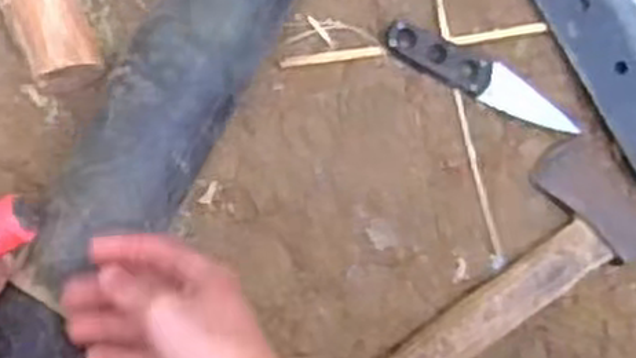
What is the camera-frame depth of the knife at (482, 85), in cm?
70.3
